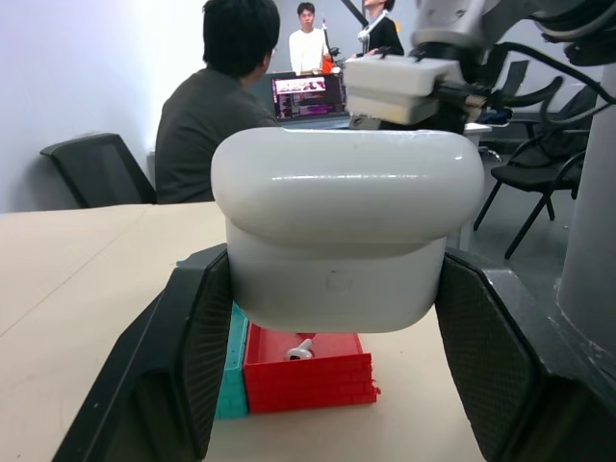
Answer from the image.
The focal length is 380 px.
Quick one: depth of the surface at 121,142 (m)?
1.035 meters

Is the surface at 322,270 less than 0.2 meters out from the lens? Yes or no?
yes

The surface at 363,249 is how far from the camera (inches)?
3.2 inches

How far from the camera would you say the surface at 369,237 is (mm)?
78 millimeters

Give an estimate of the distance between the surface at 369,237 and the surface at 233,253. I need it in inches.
1.3 inches

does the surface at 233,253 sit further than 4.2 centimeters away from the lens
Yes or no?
yes

